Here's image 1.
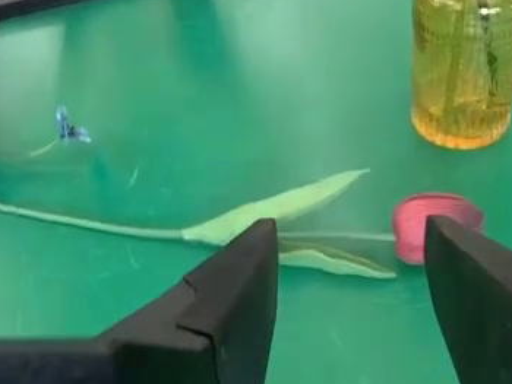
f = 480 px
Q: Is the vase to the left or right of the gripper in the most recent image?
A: right
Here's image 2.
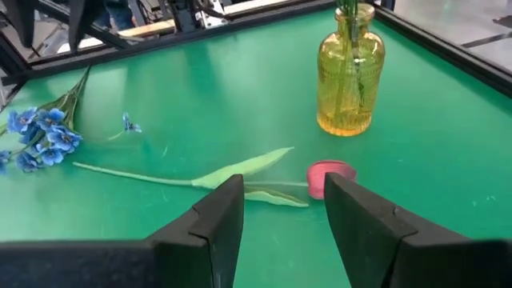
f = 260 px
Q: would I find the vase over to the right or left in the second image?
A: right
